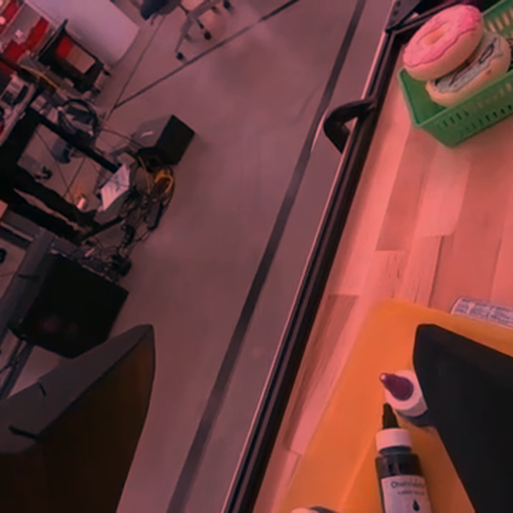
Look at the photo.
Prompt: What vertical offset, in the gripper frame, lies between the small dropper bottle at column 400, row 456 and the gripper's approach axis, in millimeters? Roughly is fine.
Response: Down: 205 mm.

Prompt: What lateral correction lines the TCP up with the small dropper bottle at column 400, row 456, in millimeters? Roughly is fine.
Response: Right: 109 mm.

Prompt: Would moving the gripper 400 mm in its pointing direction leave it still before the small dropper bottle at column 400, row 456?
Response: No.

